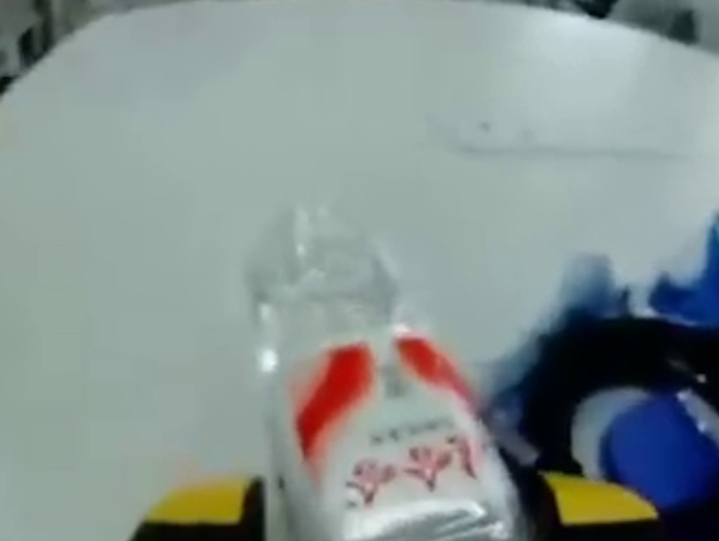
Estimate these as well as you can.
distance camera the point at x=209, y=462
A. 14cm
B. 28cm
A.
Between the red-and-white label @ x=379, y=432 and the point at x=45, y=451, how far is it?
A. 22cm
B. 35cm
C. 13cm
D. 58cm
C.
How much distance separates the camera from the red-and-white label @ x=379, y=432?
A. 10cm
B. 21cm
A.
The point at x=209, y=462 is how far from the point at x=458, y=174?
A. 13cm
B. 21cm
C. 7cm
B.
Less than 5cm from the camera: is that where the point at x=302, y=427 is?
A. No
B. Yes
A.
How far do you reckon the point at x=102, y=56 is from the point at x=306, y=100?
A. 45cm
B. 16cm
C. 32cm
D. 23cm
C.
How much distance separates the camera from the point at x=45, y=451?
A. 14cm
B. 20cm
A.
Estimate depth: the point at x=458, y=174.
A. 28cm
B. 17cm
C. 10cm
A.
